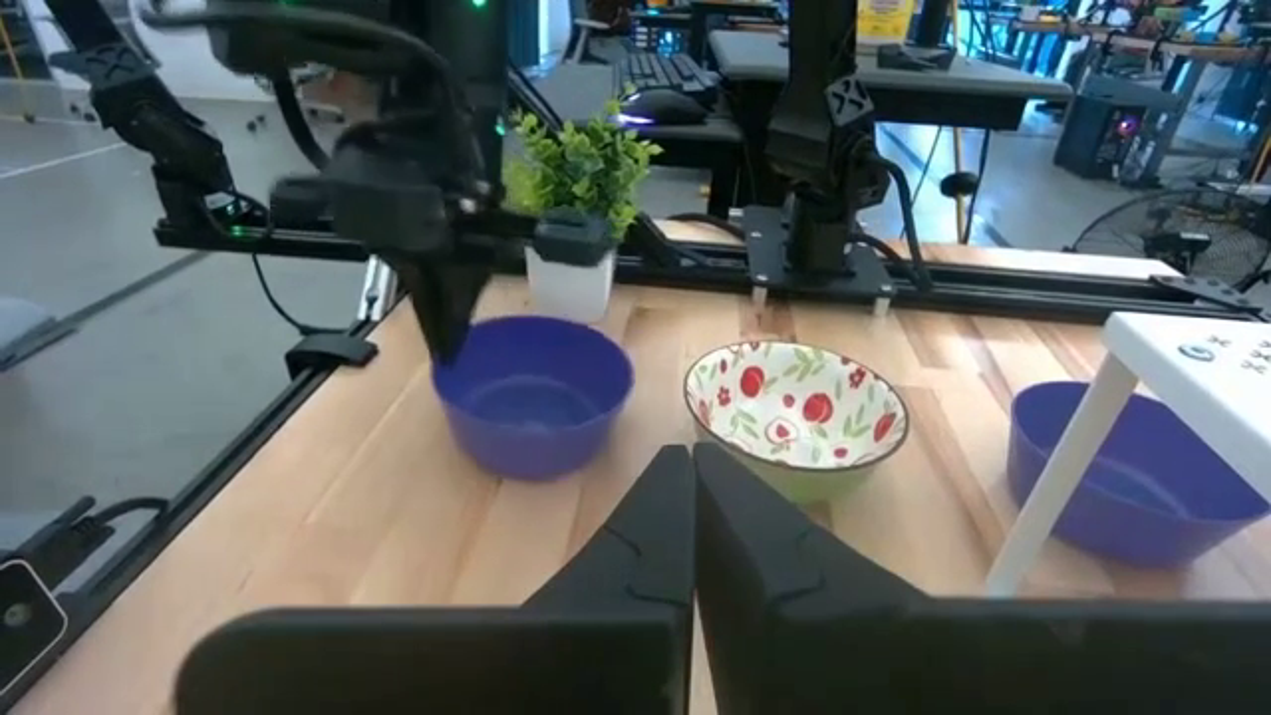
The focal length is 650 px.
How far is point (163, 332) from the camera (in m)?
2.019
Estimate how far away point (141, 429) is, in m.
1.620
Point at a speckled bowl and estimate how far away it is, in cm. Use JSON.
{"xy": [793, 406], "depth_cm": 39.9}
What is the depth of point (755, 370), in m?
0.397
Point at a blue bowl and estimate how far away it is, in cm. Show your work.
Location: (533, 394)
Opposite edges: (439, 397), (626, 397)
Size in pixels = 626 - 439 = 187 px
Actual size ≈ 11.6 cm
Distance = focal length × actual size / size in pixels = 650 × 11.6 / 187 = 40.3 cm
